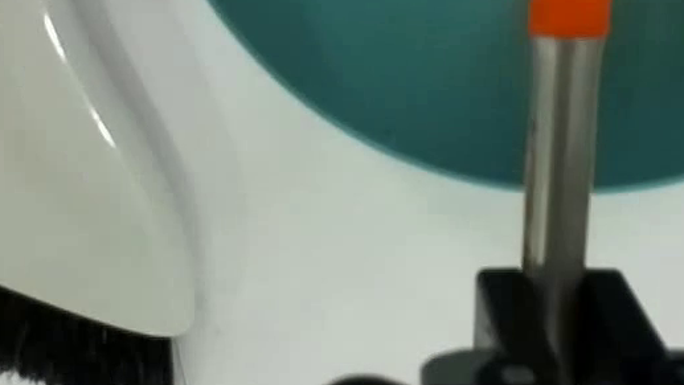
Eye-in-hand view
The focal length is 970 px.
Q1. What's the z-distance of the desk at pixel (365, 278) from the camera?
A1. Approximately 34.1 centimeters.

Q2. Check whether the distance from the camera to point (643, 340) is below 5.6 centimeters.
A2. No.

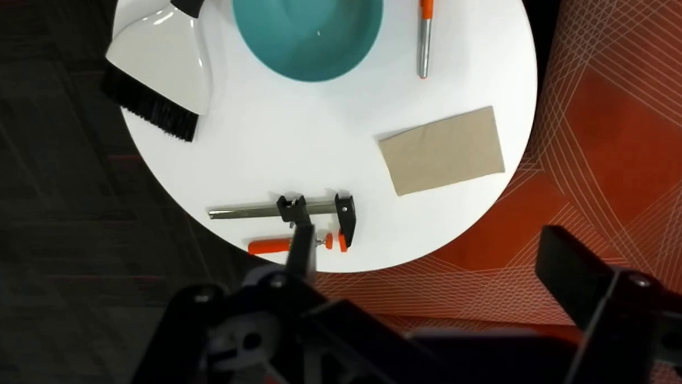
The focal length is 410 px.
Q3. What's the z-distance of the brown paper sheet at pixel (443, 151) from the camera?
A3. Approximately 61.1 centimeters.

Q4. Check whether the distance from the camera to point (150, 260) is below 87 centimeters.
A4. No.

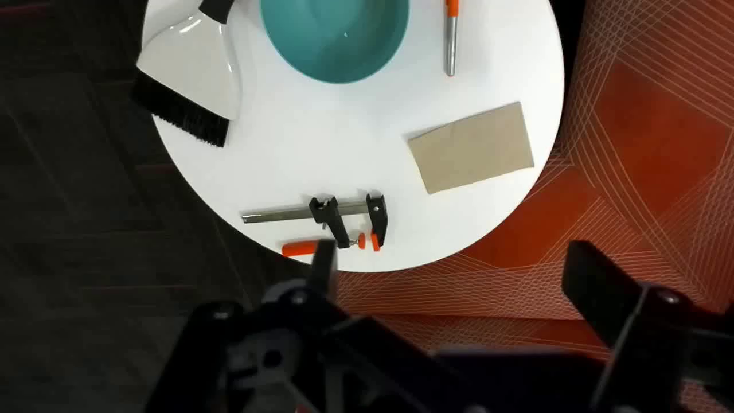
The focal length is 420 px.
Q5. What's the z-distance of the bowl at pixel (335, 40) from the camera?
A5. Approximately 54.5 centimeters.

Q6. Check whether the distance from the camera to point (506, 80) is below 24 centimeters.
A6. No.

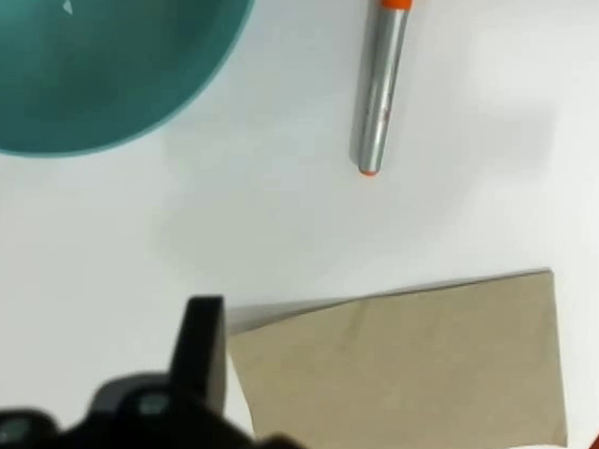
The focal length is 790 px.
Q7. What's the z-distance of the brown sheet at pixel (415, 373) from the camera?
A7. Approximately 41.9 centimeters.

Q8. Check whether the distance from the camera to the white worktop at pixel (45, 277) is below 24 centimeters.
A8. No.

